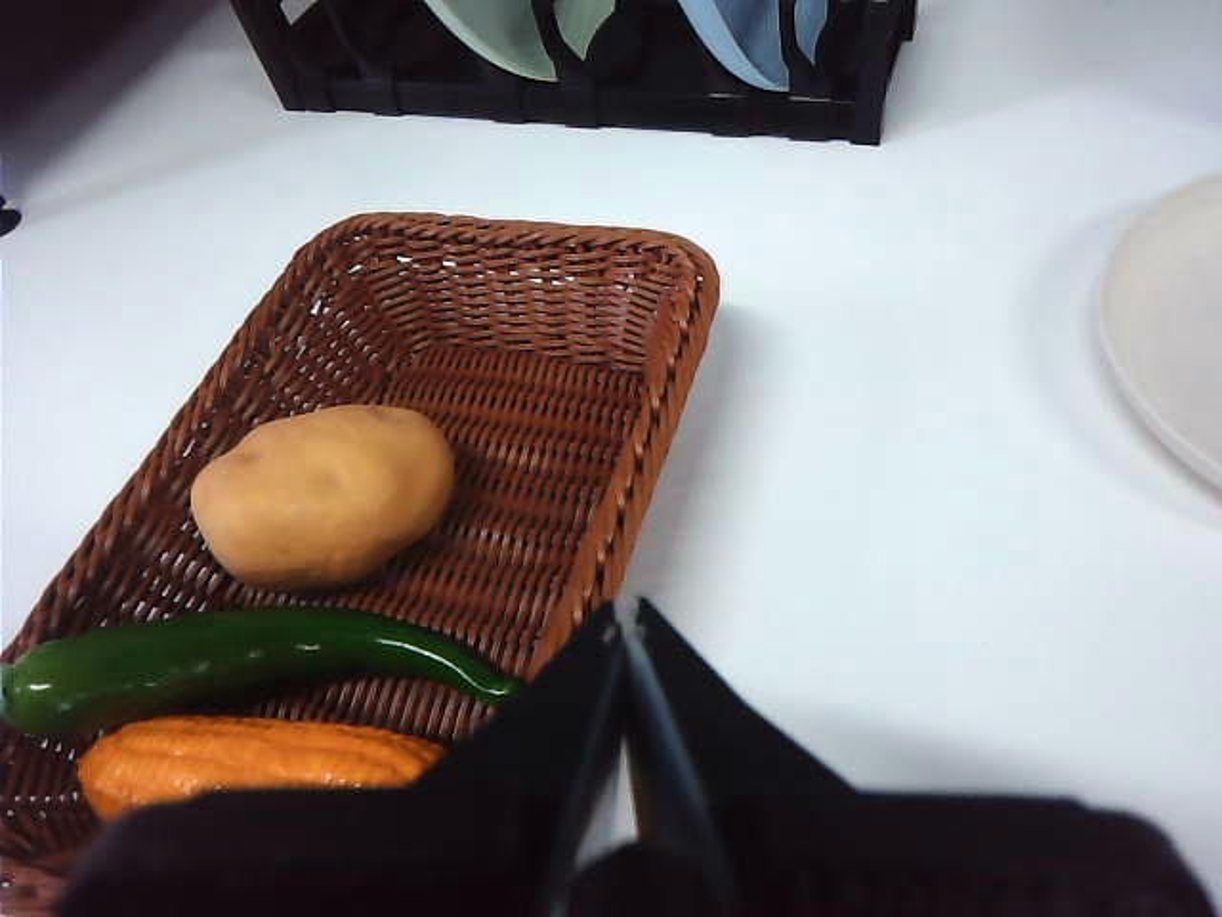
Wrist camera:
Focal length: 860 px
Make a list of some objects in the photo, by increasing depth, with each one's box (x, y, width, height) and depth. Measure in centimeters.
green chili pepper: [0, 608, 521, 128]; 26.4 cm
yellow potato: [191, 405, 263, 183]; 29.7 cm
white plate: [1102, 174, 120, 313]; 36.6 cm
brown wicker basket: [0, 214, 718, 659]; 39.7 cm
black dish rack: [231, 0, 685, 145]; 53.5 cm

